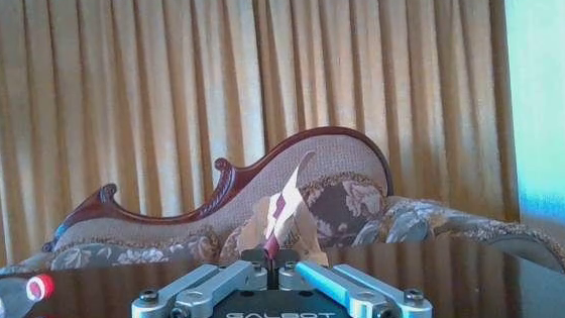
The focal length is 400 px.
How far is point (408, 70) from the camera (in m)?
2.459
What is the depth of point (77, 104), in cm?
243.3
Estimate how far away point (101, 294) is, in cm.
59.3
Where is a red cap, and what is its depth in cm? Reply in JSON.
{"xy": [40, 288], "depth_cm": 53.8}
